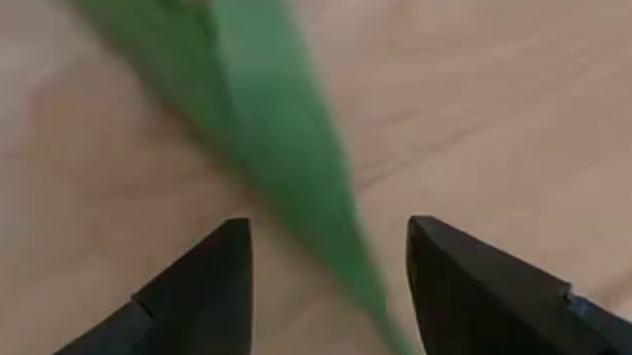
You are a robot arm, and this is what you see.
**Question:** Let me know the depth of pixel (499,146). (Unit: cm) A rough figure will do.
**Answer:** 14 cm

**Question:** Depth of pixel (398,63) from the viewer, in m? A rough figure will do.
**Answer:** 0.13 m

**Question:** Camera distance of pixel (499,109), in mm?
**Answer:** 138 mm

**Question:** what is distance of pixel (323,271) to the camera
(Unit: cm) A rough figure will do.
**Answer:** 13 cm

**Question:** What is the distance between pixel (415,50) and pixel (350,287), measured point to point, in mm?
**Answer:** 51 mm

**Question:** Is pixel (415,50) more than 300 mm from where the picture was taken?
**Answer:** No

